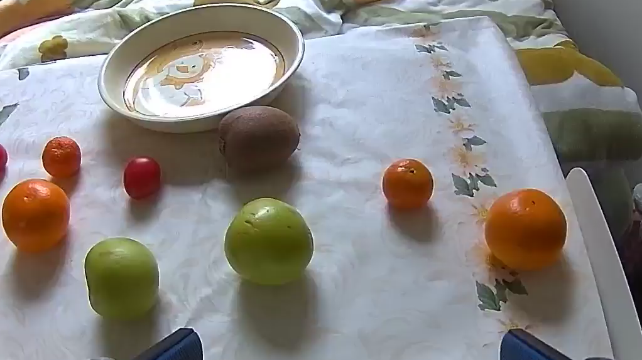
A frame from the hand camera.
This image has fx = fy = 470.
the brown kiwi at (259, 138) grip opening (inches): 2.4
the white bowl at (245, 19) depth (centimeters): 44.7
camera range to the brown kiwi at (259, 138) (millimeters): 329
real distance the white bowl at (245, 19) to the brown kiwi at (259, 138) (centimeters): 19.7
